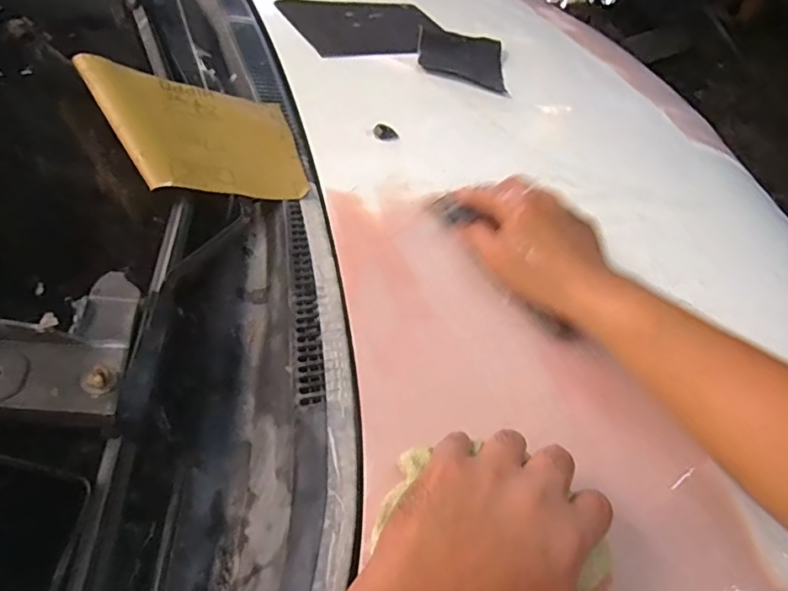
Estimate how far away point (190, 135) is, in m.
0.48
